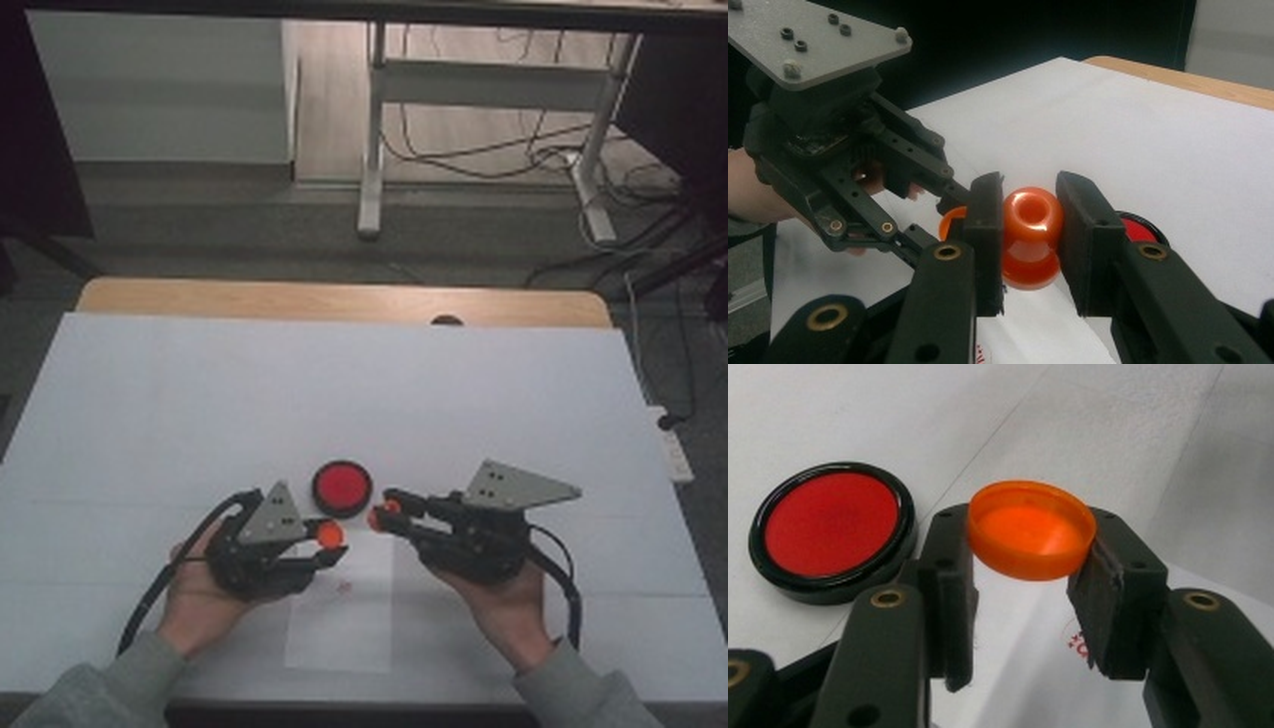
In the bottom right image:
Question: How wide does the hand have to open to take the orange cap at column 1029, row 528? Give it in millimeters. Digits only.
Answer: 26

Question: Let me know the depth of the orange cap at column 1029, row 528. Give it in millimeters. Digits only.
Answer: 81

